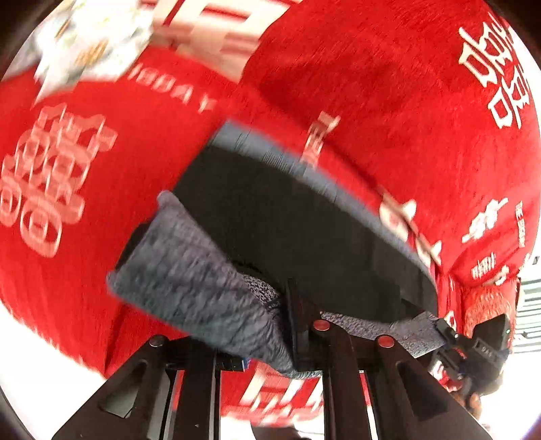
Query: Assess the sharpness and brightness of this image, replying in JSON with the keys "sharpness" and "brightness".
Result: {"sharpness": "somewhat blurry, with streaked or doubled patterns", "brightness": "well lit, with very bright areas near some edges"}
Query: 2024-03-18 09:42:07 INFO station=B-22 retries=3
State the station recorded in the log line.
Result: The station recorded in the log line is B-22.
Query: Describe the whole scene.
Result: A black and dark grey piece of fabric lies on red fabric with pale printed patterns, seen from above through a wide-angle lens. Black gripper parts reach in from the bottom of the view and are at the grey part of the dark fabric. More fabric and some cluttered items are visible around the edges.
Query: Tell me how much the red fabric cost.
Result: The photo can't show what the red fabric cost, so I can't tell.
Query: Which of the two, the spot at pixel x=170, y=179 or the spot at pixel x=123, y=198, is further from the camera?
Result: the spot at pixel x=170, y=179
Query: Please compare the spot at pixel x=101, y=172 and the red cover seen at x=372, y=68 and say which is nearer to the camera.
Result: the spot at pixel x=101, y=172
